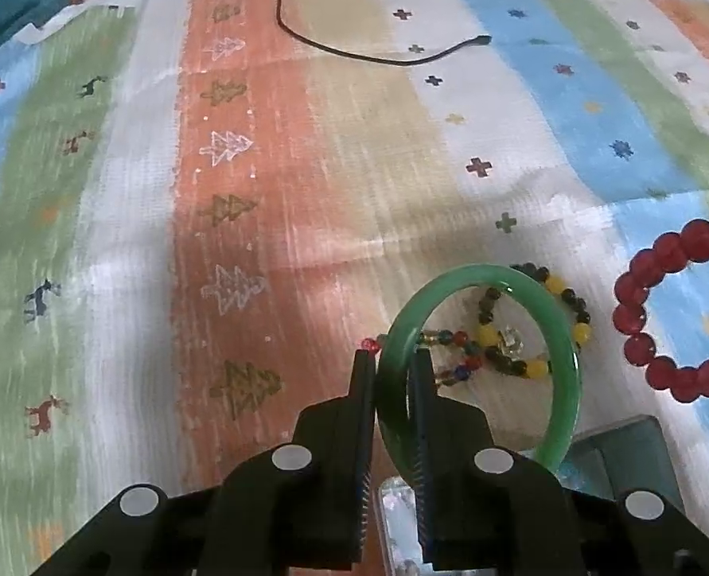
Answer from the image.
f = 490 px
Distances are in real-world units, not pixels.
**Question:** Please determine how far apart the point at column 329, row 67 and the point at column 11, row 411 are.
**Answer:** 380 mm

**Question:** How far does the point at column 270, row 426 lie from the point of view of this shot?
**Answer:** 258 mm

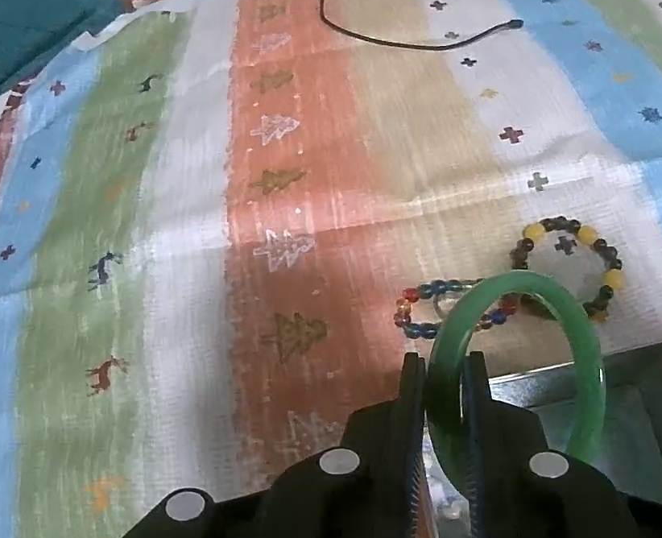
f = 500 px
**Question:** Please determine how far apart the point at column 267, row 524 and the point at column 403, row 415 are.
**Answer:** 37 mm

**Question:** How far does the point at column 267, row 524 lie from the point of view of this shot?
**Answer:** 68 mm

